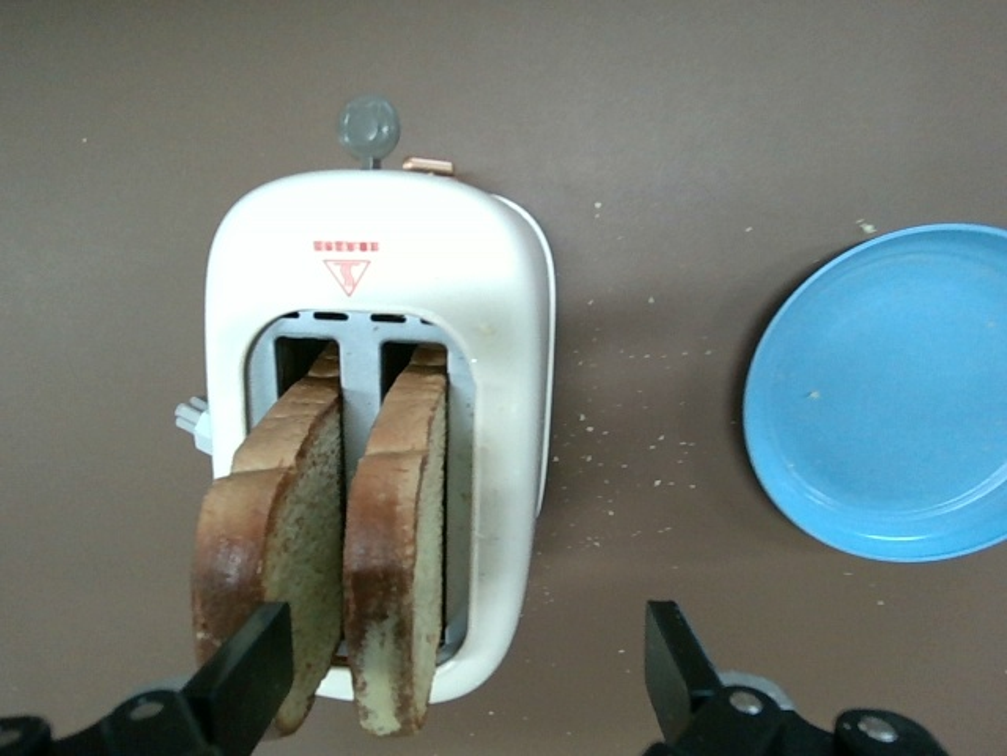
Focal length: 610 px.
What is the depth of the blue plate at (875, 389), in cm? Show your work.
Actual size ≈ 19.0 cm
Opposite edges: (875, 240), (875, 558)
Apparent size = 558 - 240 = 318 px
Distance = focal length · actual size / apparent size = 610 · 19.0 / 318 = 36.4 cm
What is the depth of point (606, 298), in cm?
37.0
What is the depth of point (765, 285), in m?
0.36
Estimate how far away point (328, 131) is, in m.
0.36
